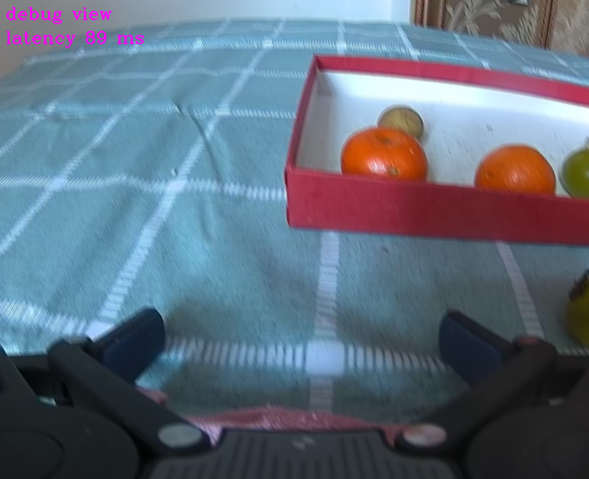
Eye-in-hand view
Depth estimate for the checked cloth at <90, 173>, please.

approx. 245 mm

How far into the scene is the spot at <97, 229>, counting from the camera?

approx. 202 mm

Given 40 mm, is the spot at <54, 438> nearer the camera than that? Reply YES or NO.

NO

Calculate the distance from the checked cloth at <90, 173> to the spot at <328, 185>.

approx. 161 mm

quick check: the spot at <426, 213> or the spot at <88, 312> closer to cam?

the spot at <88, 312>

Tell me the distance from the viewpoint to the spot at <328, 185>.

approx. 181 mm

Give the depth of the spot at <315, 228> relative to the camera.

approx. 201 mm

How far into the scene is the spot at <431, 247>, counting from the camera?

approx. 192 mm

